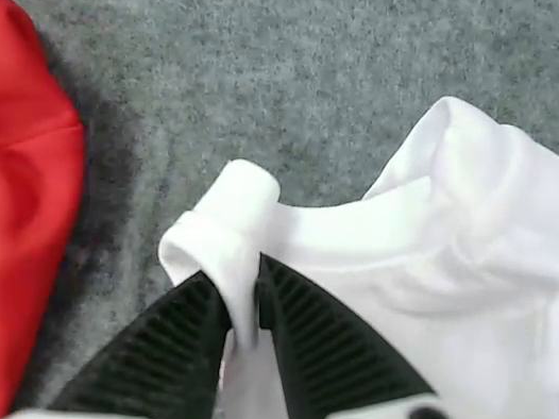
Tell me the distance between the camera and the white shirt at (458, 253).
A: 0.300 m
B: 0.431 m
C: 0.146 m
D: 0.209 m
C: 0.146 m
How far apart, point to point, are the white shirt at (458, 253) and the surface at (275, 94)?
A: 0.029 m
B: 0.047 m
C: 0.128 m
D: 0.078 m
D: 0.078 m
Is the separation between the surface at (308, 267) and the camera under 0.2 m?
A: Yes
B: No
A: Yes
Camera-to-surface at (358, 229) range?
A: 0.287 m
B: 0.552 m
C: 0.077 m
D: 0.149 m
D: 0.149 m
